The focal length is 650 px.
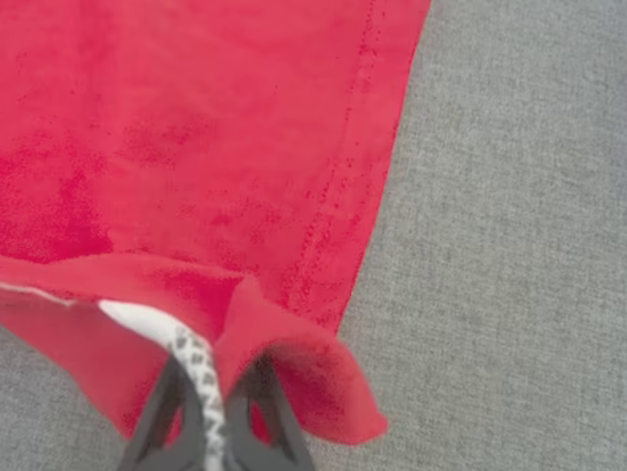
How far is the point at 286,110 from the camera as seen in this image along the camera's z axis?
221 mm

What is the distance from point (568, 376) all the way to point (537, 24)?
0.448 feet

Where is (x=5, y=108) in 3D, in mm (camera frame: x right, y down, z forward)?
(-95, -40, 200)

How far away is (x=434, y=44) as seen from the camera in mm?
250

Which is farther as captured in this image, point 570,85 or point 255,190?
point 570,85

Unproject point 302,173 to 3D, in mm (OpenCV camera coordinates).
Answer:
(-4, -19, 211)

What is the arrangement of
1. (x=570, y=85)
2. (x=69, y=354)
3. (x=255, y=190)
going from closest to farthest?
(x=69, y=354) → (x=255, y=190) → (x=570, y=85)

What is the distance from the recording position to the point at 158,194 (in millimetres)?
196

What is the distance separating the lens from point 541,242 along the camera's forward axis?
0.717 ft

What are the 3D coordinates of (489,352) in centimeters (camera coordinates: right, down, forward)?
(5.2, 3.5, 19.7)

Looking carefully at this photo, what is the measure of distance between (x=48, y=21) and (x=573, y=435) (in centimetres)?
20.9

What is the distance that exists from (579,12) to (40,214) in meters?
0.215

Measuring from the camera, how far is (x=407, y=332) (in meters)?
0.195

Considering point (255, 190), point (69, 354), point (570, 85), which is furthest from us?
point (570, 85)

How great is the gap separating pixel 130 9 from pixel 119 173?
0.065 m

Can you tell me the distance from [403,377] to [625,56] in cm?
16.0

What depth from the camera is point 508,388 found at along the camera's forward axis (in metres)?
0.193

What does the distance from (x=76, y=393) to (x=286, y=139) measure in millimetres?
103

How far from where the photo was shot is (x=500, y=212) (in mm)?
221

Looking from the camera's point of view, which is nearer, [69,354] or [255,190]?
[69,354]

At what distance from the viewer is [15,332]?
0.170 meters

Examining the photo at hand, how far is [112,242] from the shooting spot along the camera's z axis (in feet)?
0.592

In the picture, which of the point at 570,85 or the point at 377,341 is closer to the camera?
the point at 377,341
